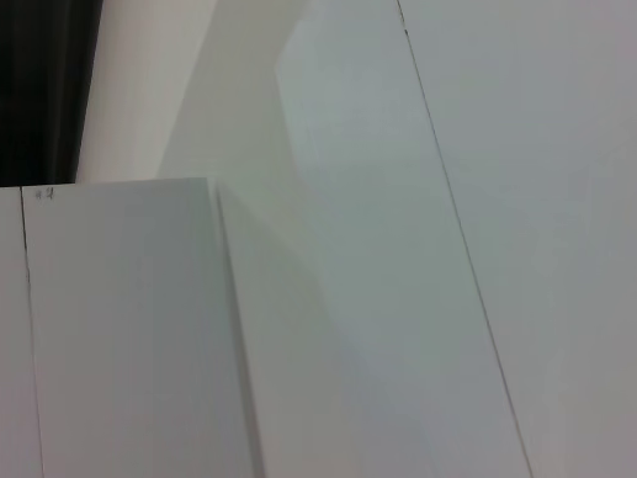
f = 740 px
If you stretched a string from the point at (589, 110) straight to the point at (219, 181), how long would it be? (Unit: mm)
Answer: ~1095 mm
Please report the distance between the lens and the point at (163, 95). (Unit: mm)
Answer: ~2067 mm
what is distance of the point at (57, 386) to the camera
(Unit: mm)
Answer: ~1436 mm
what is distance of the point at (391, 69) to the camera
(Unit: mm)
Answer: ~848 mm
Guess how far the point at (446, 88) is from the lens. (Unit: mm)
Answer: ~745 mm
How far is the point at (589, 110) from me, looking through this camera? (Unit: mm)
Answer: ~569 mm
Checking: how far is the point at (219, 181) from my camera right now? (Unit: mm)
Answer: ~1582 mm
